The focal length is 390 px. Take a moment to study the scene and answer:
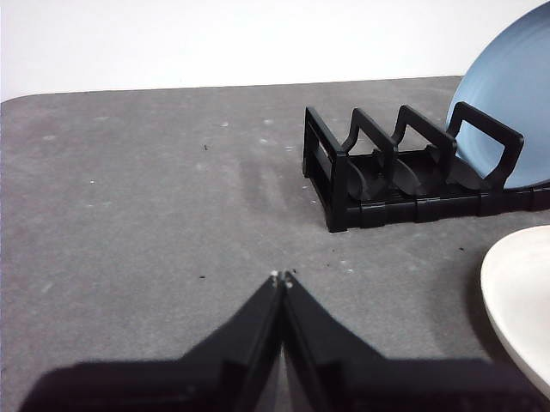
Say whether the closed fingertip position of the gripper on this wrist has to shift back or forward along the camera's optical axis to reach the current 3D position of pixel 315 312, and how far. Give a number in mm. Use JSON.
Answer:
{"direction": "back", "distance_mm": 33}

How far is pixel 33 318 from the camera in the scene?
0.874 ft

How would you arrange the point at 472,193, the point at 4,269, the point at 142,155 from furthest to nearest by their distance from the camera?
the point at 142,155 > the point at 472,193 > the point at 4,269

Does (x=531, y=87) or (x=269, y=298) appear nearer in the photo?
(x=269, y=298)

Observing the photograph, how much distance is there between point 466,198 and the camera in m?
0.36

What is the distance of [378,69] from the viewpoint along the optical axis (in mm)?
776

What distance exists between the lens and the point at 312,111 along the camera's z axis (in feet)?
1.30

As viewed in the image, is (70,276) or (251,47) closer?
(70,276)

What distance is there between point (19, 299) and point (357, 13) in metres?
0.69

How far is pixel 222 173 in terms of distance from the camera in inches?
17.48

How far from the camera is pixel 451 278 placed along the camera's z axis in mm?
302

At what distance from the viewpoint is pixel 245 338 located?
0.09 meters

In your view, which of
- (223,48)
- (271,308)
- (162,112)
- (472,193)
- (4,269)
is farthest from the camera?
(223,48)

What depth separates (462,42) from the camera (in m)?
0.77

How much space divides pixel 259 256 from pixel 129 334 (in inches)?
4.48

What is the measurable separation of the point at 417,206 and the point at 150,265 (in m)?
0.24

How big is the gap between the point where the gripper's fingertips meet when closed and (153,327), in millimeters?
163

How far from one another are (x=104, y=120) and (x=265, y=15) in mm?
333

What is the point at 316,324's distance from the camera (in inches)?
3.65

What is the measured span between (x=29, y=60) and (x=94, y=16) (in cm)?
13.8

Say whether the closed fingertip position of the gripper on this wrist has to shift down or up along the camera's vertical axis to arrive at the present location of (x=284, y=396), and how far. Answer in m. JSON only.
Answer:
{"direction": "down", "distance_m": 0.081}

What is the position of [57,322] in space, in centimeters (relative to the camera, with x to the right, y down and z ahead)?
(-15.1, 7.8, 26.4)

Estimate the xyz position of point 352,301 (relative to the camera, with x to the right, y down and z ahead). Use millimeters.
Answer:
(51, 69, 281)

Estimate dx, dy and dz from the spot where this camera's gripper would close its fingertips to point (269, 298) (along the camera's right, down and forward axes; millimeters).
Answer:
(-3, -1, -25)

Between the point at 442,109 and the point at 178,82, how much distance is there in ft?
1.53

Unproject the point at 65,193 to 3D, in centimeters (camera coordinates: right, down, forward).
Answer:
(-22.2, -1.3, 40.5)

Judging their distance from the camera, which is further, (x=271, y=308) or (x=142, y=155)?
(x=142, y=155)
